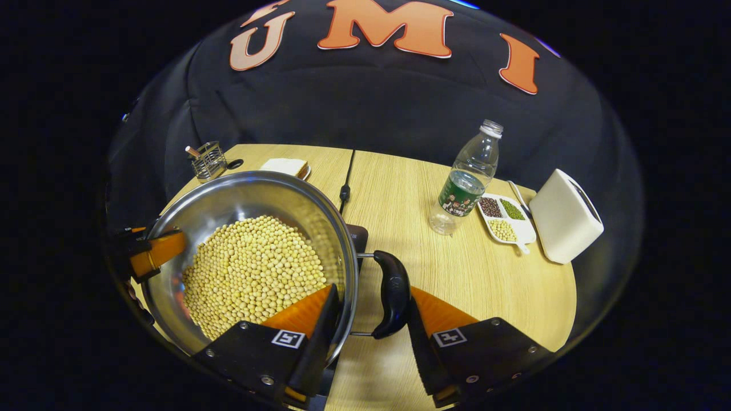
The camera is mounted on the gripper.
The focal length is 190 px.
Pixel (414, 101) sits 16.2 inches from the camera.
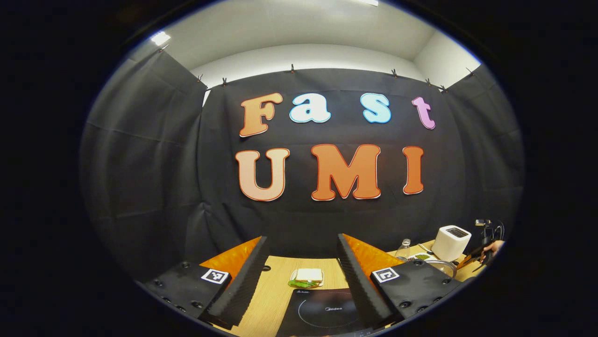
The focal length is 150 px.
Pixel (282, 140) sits 29.8 inches from the camera.
